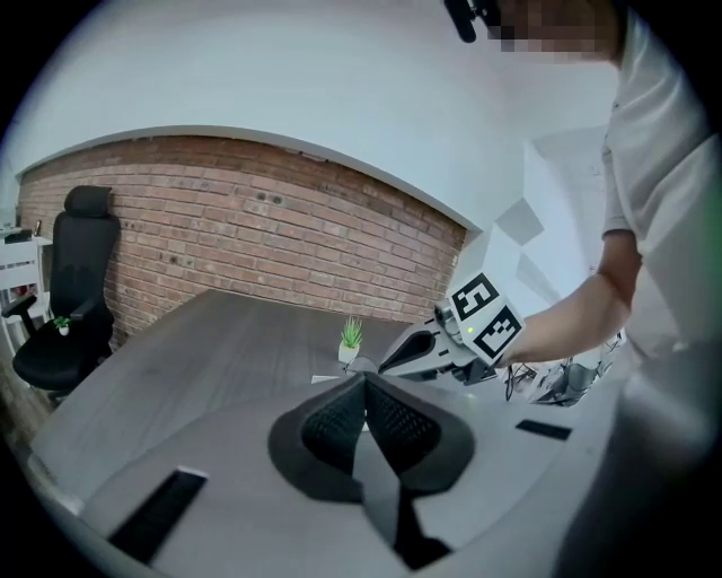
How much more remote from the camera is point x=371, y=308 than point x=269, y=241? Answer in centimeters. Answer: 23.2
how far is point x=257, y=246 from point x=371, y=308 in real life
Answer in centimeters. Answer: 64.9
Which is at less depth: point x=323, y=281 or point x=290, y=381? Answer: point x=290, y=381
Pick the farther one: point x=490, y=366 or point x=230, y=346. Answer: point x=230, y=346
